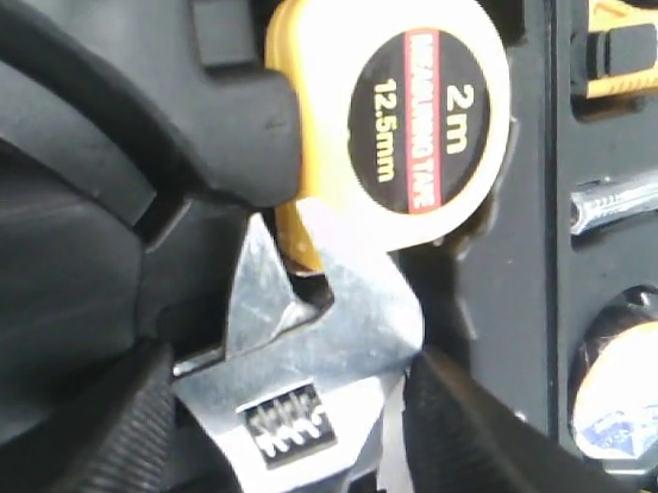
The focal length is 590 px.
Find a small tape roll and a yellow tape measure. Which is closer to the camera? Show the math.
Small tape roll: at (613, 398), depth ≈ 19.4 cm
Yellow tape measure: at (396, 98), depth ≈ 13.1 cm
Compare the depths: 13.1 < 19.4
Answer: yellow tape measure
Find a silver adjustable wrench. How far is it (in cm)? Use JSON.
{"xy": [313, 337], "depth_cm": 11.8}
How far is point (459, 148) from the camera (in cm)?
14.2
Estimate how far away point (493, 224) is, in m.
0.16
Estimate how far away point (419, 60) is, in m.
0.13
